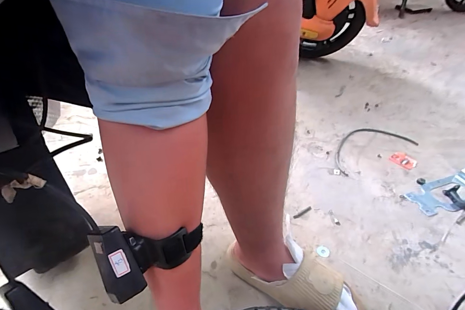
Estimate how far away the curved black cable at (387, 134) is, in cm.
90.6
